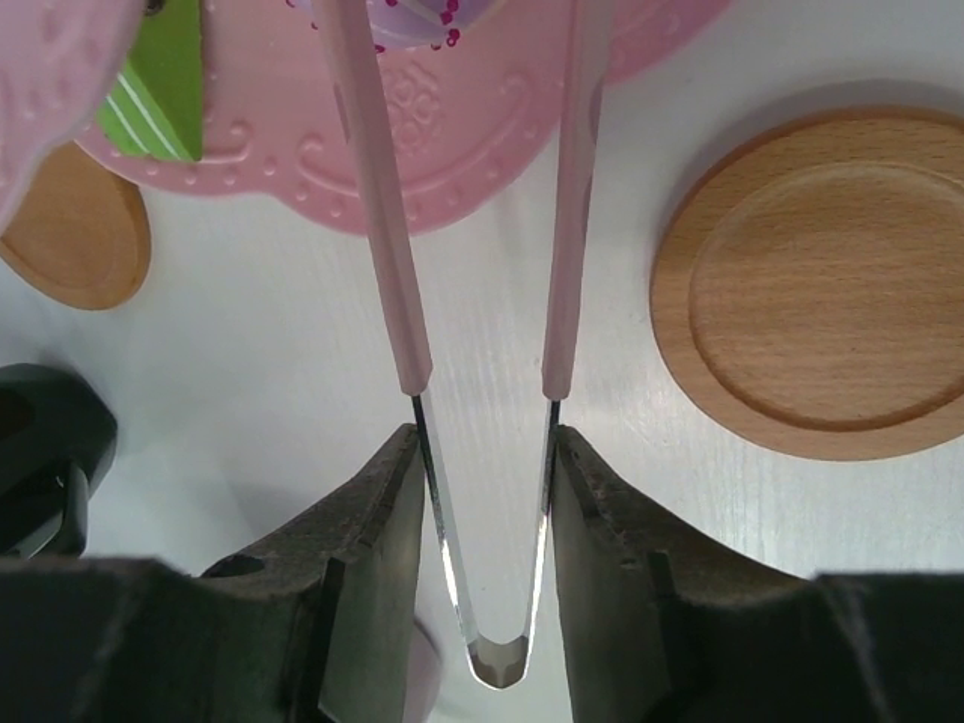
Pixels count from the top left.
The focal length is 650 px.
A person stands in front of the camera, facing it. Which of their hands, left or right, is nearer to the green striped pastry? right
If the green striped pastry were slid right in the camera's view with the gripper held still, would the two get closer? yes
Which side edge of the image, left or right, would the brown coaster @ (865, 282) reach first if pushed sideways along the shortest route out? right
